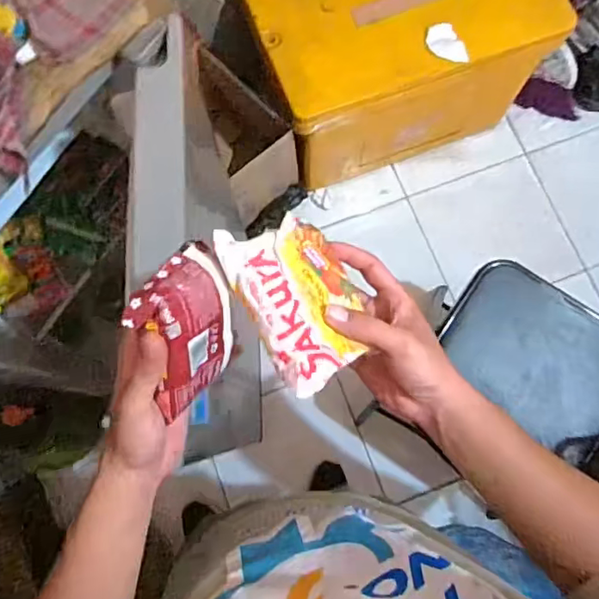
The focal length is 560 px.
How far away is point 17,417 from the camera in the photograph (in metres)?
1.24

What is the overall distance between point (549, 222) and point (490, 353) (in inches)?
27.86

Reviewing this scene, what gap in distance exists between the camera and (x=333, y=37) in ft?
4.60

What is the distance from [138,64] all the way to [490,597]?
0.61 m

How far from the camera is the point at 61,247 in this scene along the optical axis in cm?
115.1

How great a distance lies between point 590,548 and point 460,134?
1.43 metres

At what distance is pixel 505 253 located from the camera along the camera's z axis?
1733mm

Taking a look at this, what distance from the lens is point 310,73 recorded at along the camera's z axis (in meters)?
1.41

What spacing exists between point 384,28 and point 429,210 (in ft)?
1.77

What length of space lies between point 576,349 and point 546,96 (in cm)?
87.6

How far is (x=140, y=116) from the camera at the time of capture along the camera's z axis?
1.977 ft

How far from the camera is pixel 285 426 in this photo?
1499 mm

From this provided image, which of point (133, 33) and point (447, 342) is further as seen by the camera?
point (447, 342)

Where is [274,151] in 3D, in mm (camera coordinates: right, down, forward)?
(-68, -407, 1556)

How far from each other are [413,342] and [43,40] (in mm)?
542

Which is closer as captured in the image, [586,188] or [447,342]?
[447,342]

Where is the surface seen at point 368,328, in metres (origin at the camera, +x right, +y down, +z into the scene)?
(0.052, 0.022, 0.421)

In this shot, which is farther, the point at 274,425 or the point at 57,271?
the point at 274,425

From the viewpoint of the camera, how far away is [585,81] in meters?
1.63

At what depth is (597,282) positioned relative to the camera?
165.3 centimetres

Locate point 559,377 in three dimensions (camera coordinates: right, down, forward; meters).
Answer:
(0.539, 0.161, 1.167)

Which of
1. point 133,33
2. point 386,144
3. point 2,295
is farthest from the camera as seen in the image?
point 386,144

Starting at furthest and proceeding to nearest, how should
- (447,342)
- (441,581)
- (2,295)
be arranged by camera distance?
1. (447,342)
2. (2,295)
3. (441,581)
